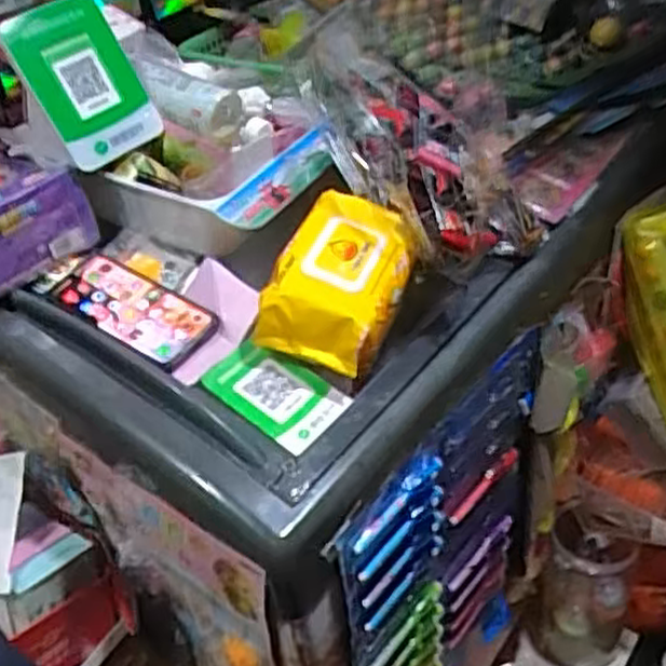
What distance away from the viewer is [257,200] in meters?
0.780

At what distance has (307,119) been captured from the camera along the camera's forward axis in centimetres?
88.1

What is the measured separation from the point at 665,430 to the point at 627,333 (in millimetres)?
138

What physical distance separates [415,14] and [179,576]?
81.8 cm

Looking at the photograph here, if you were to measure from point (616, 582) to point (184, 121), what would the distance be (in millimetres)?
883

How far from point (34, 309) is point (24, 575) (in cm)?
24.6

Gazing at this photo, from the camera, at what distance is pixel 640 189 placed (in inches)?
42.60

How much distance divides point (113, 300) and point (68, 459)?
0.151 metres

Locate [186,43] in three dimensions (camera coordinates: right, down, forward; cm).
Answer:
(-19.5, -38.4, 105.8)

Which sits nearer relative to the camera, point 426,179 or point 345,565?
point 345,565

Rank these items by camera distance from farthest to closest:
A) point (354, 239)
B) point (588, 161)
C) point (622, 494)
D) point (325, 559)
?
point (622, 494), point (588, 161), point (354, 239), point (325, 559)

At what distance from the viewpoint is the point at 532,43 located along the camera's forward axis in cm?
112.8

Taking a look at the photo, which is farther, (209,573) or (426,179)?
(426,179)

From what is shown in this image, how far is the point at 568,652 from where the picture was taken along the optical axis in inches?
49.25

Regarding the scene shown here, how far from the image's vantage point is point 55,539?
77.5 centimetres

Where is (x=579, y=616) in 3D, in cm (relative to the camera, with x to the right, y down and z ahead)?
(36.2, 41.7, 119.3)

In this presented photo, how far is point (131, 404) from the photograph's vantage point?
70.6cm

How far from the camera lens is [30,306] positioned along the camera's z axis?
760 mm

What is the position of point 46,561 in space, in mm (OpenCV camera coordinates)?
(-267, 214, 760)

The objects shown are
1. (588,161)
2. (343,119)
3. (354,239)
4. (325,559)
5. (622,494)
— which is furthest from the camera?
(622,494)

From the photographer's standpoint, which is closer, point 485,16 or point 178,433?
point 178,433

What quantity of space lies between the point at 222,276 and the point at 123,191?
0.436 feet

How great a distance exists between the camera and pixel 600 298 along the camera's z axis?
3.452 feet
